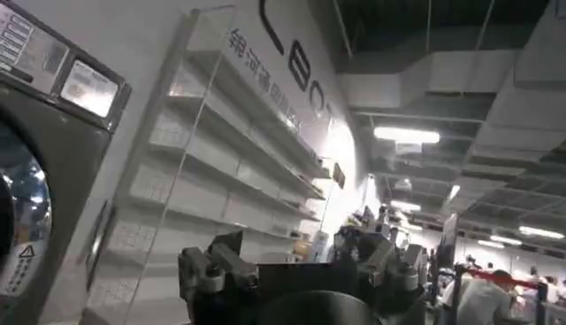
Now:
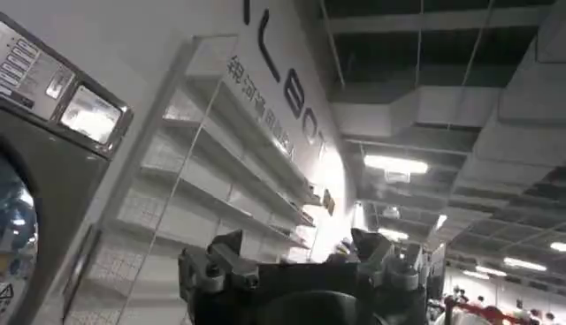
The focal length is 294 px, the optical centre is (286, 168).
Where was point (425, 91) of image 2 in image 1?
[437, 57]
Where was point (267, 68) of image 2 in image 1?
[270, 40]
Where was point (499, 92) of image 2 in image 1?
[515, 54]
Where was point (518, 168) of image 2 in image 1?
[535, 134]
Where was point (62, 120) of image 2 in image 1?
[61, 95]
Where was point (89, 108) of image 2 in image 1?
[87, 82]
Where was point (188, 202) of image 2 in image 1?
[198, 178]
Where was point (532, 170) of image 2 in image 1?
[550, 136]
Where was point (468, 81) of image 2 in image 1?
[482, 44]
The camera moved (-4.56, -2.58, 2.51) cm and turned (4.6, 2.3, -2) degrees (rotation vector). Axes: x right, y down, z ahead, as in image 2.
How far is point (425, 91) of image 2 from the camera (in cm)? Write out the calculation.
Match in image 1: (437, 57)
Lens distortion: small
Corrected for the turn = (437, 57) rotated by (-4.6, -2.3, 2) degrees = (422, 90)
Shift in x = 422 - 425 = -3 px, too small to triangulate
Depth by eye: about 492.7 cm
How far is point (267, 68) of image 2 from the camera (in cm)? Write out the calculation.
Match in image 1: (270, 40)
Lens distortion: small
Corrected for the turn = (270, 40) rotated by (-4.6, -2.3, 2) degrees = (263, 66)
Shift in x = 263 - 267 = -4 px, too small to triangulate
Depth by eye: about 306.2 cm
